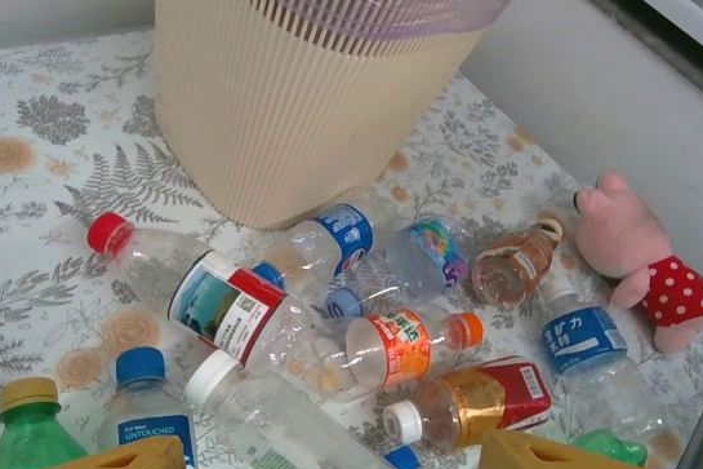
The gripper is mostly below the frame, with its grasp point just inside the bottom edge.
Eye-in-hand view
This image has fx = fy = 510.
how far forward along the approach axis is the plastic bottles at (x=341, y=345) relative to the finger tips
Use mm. 257
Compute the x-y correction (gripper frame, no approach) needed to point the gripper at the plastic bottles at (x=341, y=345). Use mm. 10 to the right / 147 down
